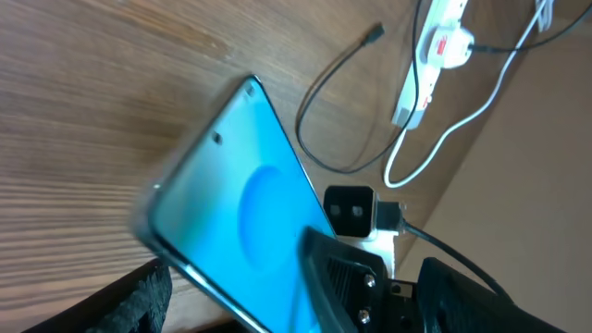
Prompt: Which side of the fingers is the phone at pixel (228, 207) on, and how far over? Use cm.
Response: 2.0 centimetres to the left.

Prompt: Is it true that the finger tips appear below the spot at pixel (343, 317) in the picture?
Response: No.

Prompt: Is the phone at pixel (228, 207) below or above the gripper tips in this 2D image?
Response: Above.

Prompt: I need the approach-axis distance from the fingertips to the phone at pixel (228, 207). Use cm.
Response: 0.9 centimetres.

